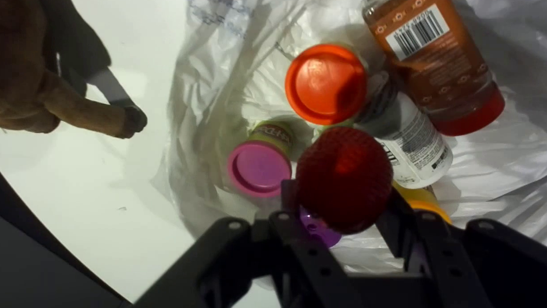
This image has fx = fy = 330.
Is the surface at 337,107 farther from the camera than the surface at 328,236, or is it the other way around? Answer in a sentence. Of the surface at 337,107 and the surface at 328,236, the one farther from the camera is the surface at 328,236.
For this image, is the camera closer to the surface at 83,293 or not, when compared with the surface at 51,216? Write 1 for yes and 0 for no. 0
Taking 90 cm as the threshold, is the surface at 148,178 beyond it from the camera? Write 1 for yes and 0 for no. 0
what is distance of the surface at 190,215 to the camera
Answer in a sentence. In this image, the depth of the surface at 190,215 is roughly 23.4 cm.
